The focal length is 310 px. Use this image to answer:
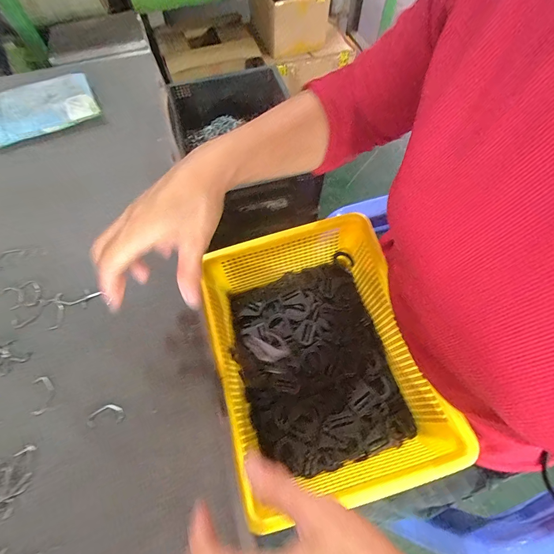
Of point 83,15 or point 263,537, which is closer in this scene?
point 263,537

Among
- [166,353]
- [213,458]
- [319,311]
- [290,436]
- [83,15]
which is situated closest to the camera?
[213,458]

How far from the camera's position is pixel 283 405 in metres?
0.380

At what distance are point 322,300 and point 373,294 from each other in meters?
0.071

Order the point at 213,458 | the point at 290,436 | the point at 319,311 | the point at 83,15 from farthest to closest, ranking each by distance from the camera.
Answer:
1. the point at 83,15
2. the point at 319,311
3. the point at 290,436
4. the point at 213,458

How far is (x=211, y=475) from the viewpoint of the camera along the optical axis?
0.268 m

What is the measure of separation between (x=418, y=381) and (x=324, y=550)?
235 millimetres

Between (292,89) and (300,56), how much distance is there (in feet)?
0.498

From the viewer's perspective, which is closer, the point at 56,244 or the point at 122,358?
the point at 122,358

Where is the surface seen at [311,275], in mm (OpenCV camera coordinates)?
(51, -2, 462)

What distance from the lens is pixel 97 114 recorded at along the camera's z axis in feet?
1.621

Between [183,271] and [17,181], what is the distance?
1.328ft

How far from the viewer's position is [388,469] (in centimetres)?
35.2

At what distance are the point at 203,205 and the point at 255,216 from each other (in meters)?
0.356

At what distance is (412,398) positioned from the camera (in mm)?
370

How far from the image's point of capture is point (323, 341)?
41.2 cm

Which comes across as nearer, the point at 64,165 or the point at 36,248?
the point at 36,248

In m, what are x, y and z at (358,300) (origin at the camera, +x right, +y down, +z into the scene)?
(0.116, 0.034, 0.439)

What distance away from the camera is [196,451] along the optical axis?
27.7 cm

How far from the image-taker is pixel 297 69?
152.1cm

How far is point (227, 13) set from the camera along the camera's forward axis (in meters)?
1.682

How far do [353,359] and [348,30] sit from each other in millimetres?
2165

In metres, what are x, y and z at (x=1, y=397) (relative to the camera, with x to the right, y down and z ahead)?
(-0.270, 0.118, 0.302)
